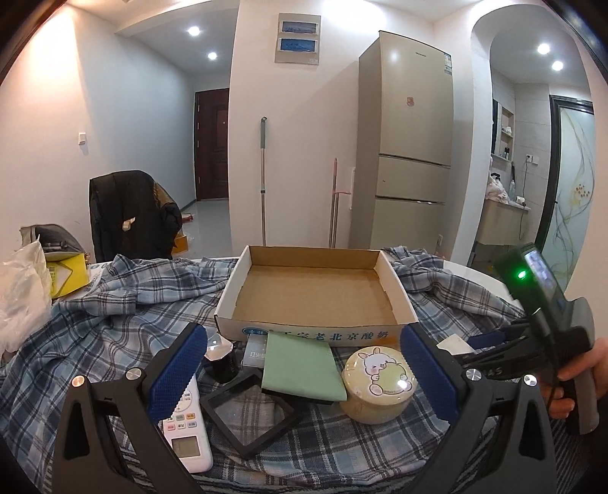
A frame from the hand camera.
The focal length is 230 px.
camera distance: the spot at (186, 315) less than the spot at (321, 139)? Answer yes or no. -> Yes.
Can you estimate how far the spot at (276, 210) is from the spot at (276, 90)? Report lengths in m. Number only. -> 0.92
Is the spot at (276, 210) nearer than 3 m to the camera or not? Answer yes or no. -> Yes.
Please report the distance between the lens and the spot at (302, 171). Report lengths in m. Number only. -> 1.62
what is distance of the spot at (357, 95) to the camera
Report lengths in m. Number only. -> 1.39
Please compute the straight-line distance between the spot at (321, 139) and the spot at (357, 95). Report lengths in m. Number only. -> 0.46
From this vantage point, how far off is the spot at (276, 90)? Report lengths in m. Number only. -> 1.34
